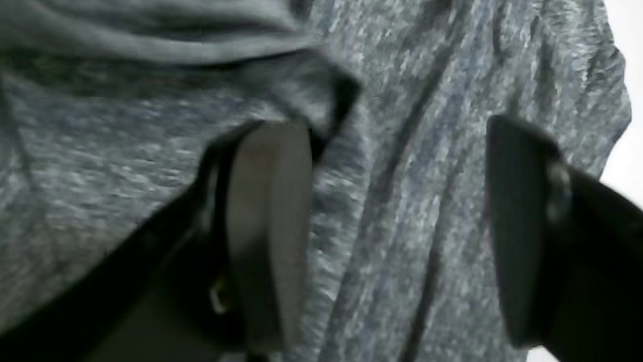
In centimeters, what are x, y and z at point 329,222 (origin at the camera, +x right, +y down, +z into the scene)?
(0.4, 1.4, 19.3)

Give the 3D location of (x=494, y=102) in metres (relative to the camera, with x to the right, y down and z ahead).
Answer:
(0.068, -0.031, 0.204)

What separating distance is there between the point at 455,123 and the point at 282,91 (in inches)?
2.59

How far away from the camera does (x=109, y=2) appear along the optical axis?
20.1 cm

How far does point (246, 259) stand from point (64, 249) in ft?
0.411

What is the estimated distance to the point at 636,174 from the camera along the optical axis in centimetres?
21.0

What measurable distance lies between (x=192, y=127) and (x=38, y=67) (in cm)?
5.3

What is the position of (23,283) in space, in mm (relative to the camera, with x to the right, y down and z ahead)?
(-93, 32, 186)

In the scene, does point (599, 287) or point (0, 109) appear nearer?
point (599, 287)

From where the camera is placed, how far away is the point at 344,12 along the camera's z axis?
20.8cm

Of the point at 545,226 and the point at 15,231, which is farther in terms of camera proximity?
the point at 15,231

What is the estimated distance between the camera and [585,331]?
0.254 ft

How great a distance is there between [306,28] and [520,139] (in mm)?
130

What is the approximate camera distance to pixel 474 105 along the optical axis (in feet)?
0.668

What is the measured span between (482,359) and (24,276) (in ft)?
0.507

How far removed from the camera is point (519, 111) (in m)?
0.205

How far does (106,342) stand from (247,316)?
0.098ft

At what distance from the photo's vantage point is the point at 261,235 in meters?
0.086

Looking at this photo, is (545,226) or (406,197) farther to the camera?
(406,197)

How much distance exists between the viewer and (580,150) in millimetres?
205

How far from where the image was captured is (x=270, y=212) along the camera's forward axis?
88 mm
